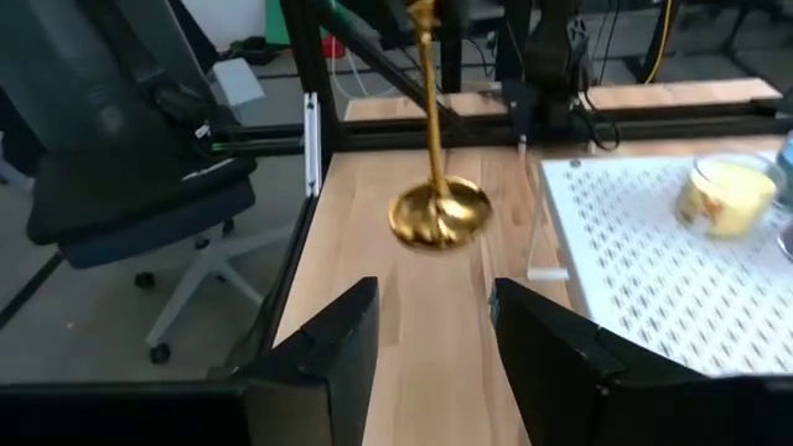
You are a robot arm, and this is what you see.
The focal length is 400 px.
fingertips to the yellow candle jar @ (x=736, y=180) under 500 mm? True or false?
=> true
